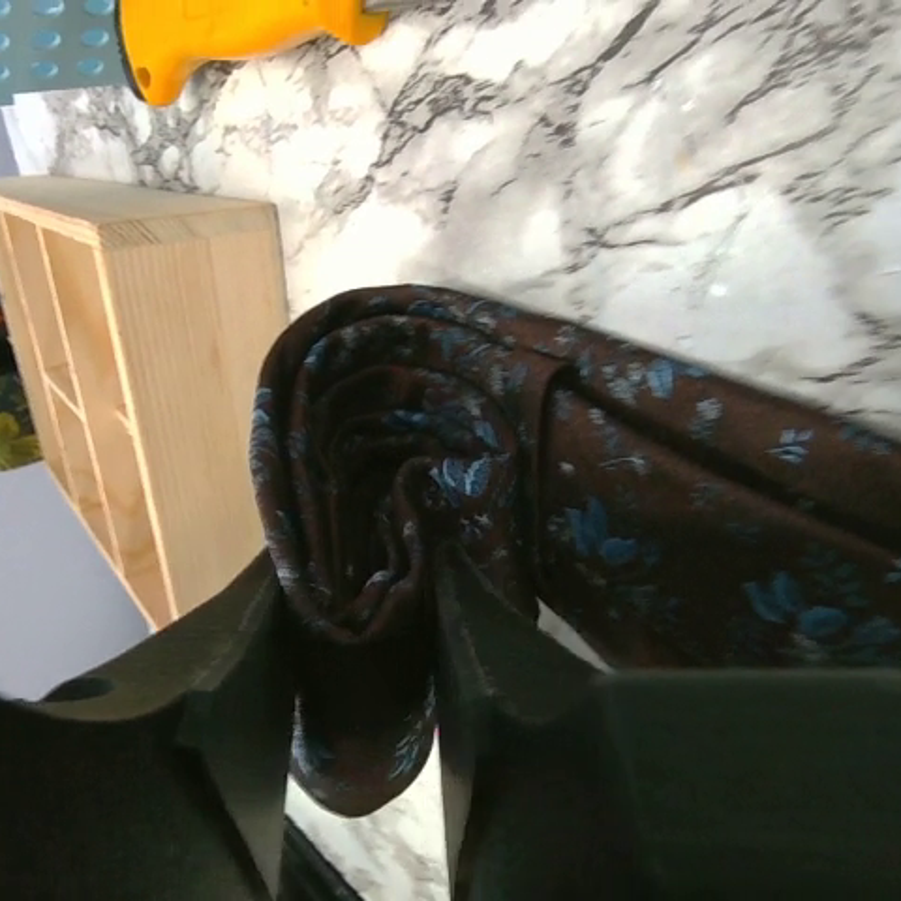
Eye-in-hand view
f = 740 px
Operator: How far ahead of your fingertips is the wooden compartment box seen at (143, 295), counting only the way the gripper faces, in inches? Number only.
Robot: 3.4
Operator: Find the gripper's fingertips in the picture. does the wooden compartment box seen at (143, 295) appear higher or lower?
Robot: higher
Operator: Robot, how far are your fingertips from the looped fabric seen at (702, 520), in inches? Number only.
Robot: 2.5
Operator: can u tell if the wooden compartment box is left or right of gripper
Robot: left
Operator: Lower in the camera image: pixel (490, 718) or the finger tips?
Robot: pixel (490, 718)
